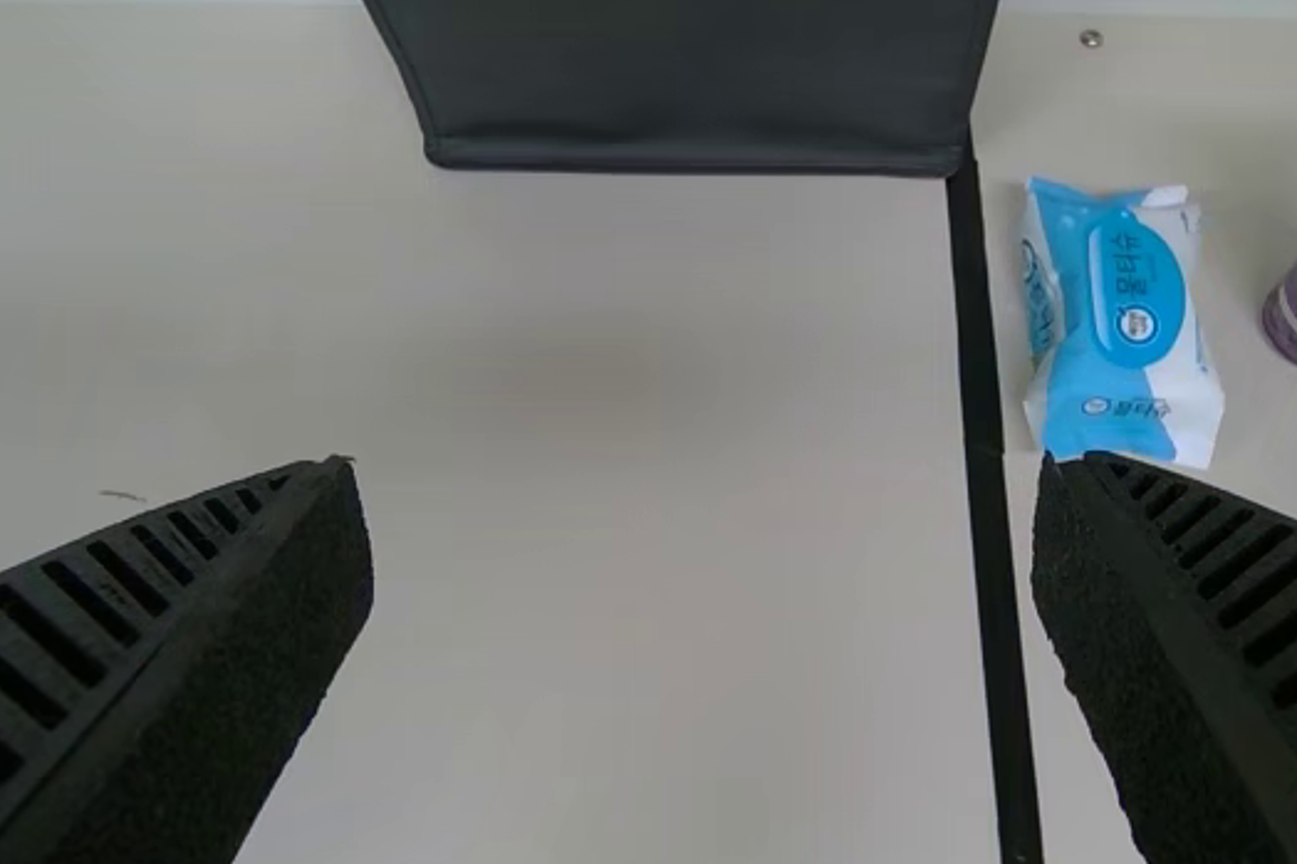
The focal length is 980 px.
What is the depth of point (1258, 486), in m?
0.469
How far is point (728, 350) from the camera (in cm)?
49.3
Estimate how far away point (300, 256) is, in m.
0.512
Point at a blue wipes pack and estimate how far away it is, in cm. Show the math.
Position in the image: (1124, 372)
Endpoints: (1032, 324), (1197, 321)
Apparent span = √((1197 - 1032)² + (324 - 321)²) = 165 px
Physical span ≈ 7.6 cm
Distance from the camera = focal length · physical span / apparent span = 980 · 7.6 / 165 = 45.1 cm
